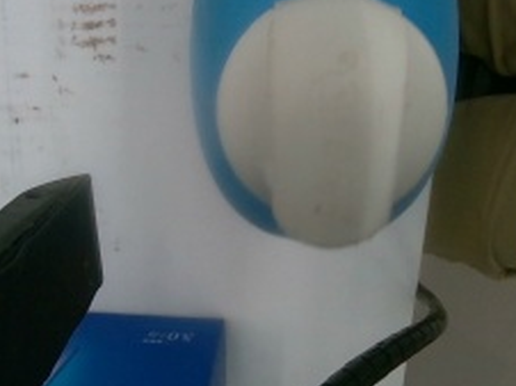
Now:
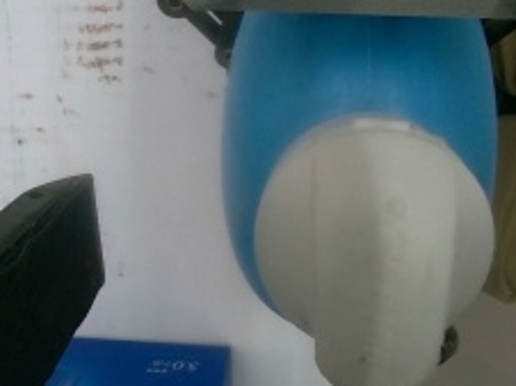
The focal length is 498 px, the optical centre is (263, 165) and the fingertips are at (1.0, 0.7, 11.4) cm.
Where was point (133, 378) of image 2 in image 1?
[129, 348]
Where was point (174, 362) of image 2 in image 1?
[169, 332]
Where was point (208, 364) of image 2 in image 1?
[203, 335]
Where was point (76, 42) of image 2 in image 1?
[70, 21]
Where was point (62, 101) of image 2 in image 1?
[57, 80]
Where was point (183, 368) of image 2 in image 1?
[178, 339]
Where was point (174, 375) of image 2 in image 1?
[169, 345]
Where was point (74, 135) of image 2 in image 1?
[69, 114]
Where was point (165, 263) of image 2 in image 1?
[159, 239]
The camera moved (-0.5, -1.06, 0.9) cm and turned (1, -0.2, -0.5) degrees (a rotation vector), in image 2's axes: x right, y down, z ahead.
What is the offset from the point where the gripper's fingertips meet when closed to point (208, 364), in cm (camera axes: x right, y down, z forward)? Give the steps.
In image 1: (203, 335)
Lens distortion: small
Without the rotation = (203, 335) rotated by (-1, 0.2, 0.5) degrees = (203, 344)
Shift in y = 344 − 364 = -20 px
Pixels from centre = 344 − 165 = 179 px
Depth = (focal length × move down − pixels from centre × move ahead) / shift = (498 × (-1.06) − 179 × 0.9) / (-20) = (-527.88 − 161.1) / (-20) = -688.98 / (-20) = 34.4 cm
Right of the camera = (x − centre x) × depth / focal length = (208 − 263) × 34.4 / 498 = -3.8 cm
Down from the camera = (y − centre y) × depth / focal length = (364 − 165) × 34.4 / 498 = 13.7 cm
From the fingertips = (right, down, depth) − fingertips = (-3.8, 13.7, 34.4) − (1.0, 0.7, 11.4) = (-4.8, 13.0, 23.0) cm
Between the fingers? no
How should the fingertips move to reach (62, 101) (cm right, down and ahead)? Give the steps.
In image 1: (57, 80)
Lens distortion: small
Without the rotation = (57, 80) rotated by (-1, 0.2, 0.5) degrees = (60, 87)
Shift in y = 87 − 101 = -14 px
Pixels from centre = 87 − 165 = -78 px
Depth = (focal length × move down − pixels from centre × move ahead) / shift = (498 × (-1.06) − (-78) × 0.9) / (-14) = (-527.88 − (-70.2)) / (-14) = -457.68 / (-14) = 32.7 cm
Right of the camera = (x − centre x) × depth / focal length = (62 − 263) × 32.7 / 498 = -13.2 cm
Down from the camera = (y − centre y) × depth / focal length = (101 − 165) × 32.7 / 498 = -4.2 cm
From the fingertips = (right, down, depth) − fingertips = (-13.2, -4.2, 32.7) − (1.0, 0.7, 11.4) = (-14.2, -4.9, 21.3) cm
Between the fingers? no
